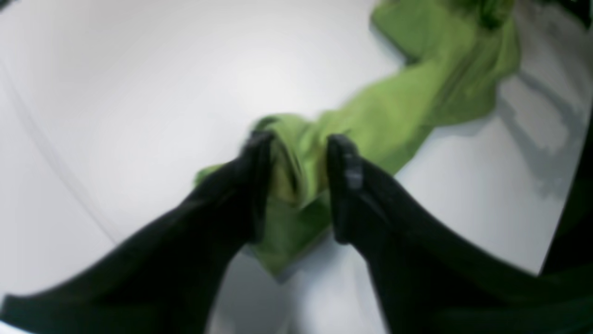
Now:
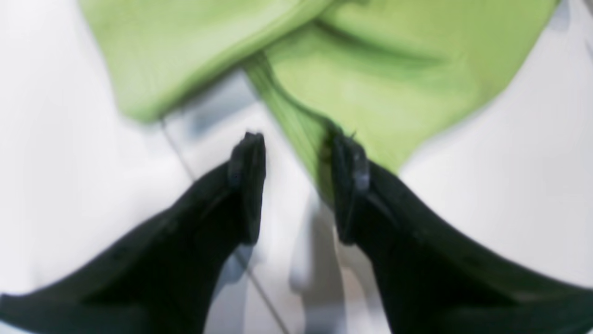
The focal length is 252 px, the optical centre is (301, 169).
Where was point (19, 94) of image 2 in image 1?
[67, 245]
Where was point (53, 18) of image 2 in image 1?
[81, 197]
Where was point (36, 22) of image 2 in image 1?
[72, 202]
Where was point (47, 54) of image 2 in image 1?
[80, 218]
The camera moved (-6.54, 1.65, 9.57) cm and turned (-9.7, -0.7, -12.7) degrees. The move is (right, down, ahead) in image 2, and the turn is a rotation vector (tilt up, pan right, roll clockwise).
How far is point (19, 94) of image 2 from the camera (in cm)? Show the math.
In image 1: (67, 245)
Lens distortion: too large to triangulate
Depth ≈ 10.5 cm
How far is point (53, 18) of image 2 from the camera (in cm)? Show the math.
In image 1: (81, 197)
Lens distortion: too large to triangulate
Depth ≈ 11.2 cm
